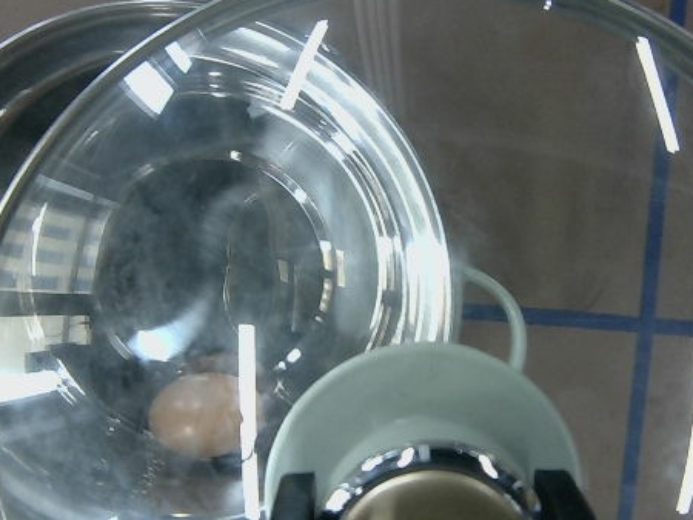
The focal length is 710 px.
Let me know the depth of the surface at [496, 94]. around 34.4 cm
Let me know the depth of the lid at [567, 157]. around 39.9 cm
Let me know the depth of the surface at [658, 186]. around 42.1 cm
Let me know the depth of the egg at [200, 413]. around 28.7 cm
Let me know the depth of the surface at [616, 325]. around 43.0 cm
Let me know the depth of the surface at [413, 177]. around 28.4 cm
